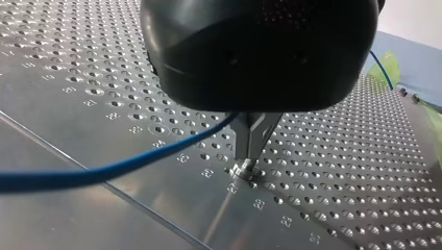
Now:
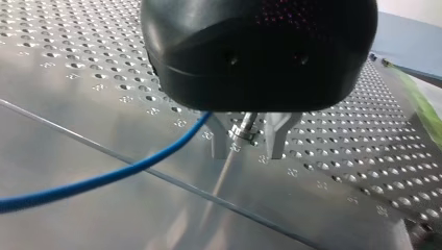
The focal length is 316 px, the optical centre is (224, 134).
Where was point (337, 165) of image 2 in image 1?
[336, 216]
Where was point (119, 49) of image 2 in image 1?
[140, 75]
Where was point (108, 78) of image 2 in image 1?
[123, 106]
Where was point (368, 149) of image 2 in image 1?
[374, 200]
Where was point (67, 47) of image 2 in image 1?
[91, 71]
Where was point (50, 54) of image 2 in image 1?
[73, 78]
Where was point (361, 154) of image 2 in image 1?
[365, 206]
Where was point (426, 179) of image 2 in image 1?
[433, 241]
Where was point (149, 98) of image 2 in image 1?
[158, 129]
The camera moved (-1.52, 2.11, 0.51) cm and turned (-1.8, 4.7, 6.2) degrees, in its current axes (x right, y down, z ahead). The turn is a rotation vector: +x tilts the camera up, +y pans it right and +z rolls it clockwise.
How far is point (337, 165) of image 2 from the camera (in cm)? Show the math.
In image 1: (336, 216)
Lens distortion: small
Corrected for the turn = (336, 216) rotated by (1.8, -4.7, -6.2) degrees = (314, 193)
Parallax in y = 193 - 165 = 28 px
Pixels from centre = 193 - 134 = 59 px
Depth = (focal length * move down - pixels from centre * move ahead) / parallax = (316 * 2.11 - 59 * 0.51) / 28 = (666.76 - 30.09) / 28 = 636.67 / 28 = 22.7 cm
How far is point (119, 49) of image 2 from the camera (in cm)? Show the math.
In image 1: (140, 75)
Lens distortion: small
Corrected for the turn = (140, 75) rotated by (1.8, -4.7, -6.2) degrees = (104, 74)
Parallax in y = 74 - 49 = 25 px
Pixels from centre = 74 - 134 = -60 px
Depth = (focal length * move down - pixels from centre * move ahead) / parallax = (316 * 2.11 - (-60) * 0.51) / 25 = (666.76 - (-30.6)) / 25 = 697.36 / 25 = 27.9 cm
